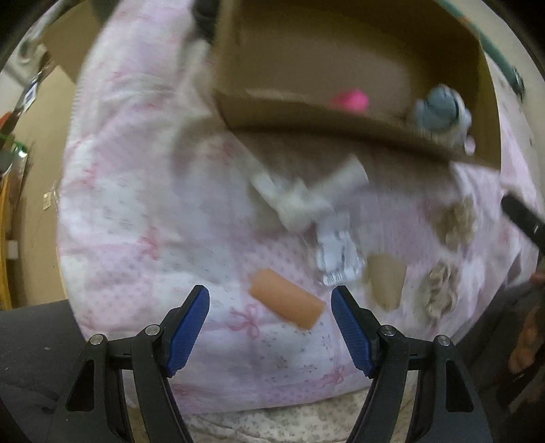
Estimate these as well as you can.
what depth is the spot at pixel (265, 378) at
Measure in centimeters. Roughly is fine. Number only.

13

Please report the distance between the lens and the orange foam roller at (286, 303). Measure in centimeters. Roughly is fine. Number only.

13

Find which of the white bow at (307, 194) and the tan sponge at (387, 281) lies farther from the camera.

tan sponge

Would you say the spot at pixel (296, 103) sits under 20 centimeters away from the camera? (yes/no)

Yes.

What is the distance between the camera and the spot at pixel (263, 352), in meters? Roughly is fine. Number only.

0.13

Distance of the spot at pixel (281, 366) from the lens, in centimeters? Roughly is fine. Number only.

13

